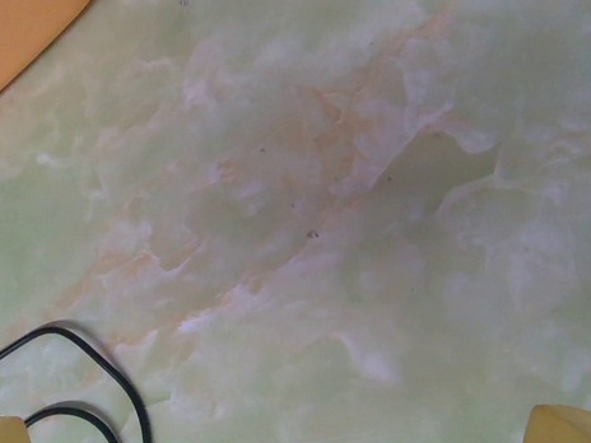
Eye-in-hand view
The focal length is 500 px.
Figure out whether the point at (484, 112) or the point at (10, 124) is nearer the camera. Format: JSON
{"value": "point at (484, 112)"}

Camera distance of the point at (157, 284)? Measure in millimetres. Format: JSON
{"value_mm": 208}

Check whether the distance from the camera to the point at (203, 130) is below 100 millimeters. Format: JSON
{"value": false}

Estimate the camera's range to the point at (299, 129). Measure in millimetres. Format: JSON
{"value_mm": 209}

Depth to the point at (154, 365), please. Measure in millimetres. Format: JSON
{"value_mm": 202}

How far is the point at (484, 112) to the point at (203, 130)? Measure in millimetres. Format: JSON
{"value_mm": 115}

